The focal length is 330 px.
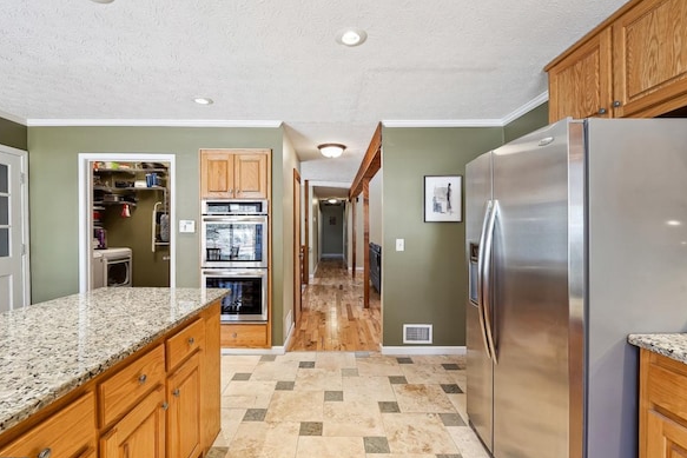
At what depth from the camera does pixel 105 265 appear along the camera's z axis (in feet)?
14.2

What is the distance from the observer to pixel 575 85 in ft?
6.44

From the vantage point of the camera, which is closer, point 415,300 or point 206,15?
point 206,15

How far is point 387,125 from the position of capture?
334 centimetres

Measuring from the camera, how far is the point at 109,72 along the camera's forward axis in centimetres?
223

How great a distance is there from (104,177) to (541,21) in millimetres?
5982

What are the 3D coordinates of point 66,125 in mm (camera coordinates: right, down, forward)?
(-2815, -1050, 3245)

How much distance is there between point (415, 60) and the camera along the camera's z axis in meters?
2.12

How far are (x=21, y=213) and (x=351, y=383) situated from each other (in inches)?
142

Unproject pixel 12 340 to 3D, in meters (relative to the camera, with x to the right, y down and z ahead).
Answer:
(-1.13, 0.38, 1.08)

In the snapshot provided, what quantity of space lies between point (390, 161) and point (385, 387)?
208 cm

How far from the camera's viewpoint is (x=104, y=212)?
5200 millimetres

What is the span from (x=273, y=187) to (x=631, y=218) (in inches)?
108

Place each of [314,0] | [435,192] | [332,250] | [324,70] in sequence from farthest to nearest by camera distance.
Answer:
[332,250] → [435,192] → [324,70] → [314,0]

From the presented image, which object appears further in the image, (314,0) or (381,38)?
(381,38)

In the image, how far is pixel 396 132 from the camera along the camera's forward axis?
132 inches

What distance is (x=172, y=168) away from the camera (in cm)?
329

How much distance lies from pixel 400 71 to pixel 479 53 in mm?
488

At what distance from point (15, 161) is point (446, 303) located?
14.7ft

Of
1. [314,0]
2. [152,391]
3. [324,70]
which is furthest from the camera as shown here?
[324,70]

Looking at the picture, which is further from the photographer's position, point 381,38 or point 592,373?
point 381,38

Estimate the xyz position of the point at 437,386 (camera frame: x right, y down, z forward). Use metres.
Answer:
(0.76, 1.28, 2.69)

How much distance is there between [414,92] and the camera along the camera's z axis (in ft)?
8.61
